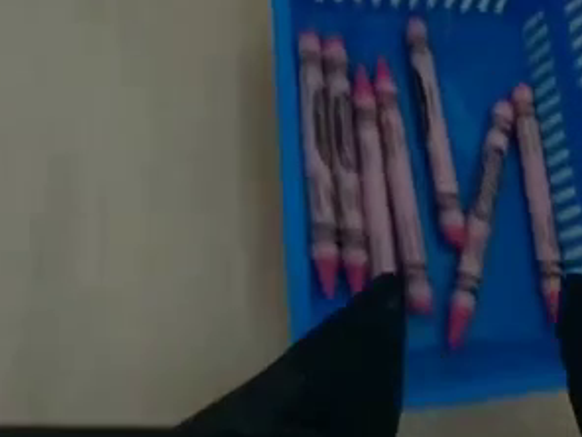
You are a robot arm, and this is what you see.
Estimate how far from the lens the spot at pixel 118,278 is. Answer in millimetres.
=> 206 mm
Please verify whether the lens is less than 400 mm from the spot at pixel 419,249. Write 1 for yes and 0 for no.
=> 1
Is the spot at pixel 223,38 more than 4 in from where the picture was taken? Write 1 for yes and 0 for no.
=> 1
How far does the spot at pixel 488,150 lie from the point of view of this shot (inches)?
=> 8.7 in
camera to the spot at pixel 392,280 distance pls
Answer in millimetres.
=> 102 mm
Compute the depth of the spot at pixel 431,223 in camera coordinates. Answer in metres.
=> 0.217 m
